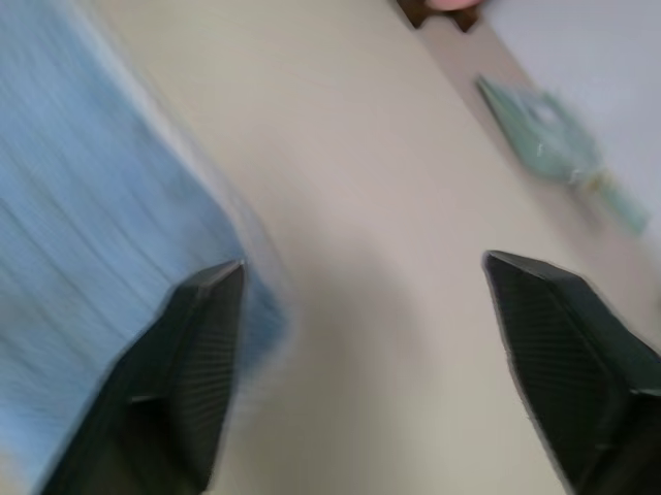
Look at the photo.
Which one is less deep in the scene, the spot at x=194, y=358 or the spot at x=548, y=130?
Answer:
the spot at x=194, y=358
How far is the spot at x=548, y=130 located from the spot at x=185, y=466?
Answer:
0.466 metres
Which is nearer in depth, the spot at x=210, y=325 or the spot at x=592, y=207?
Answer:
the spot at x=210, y=325
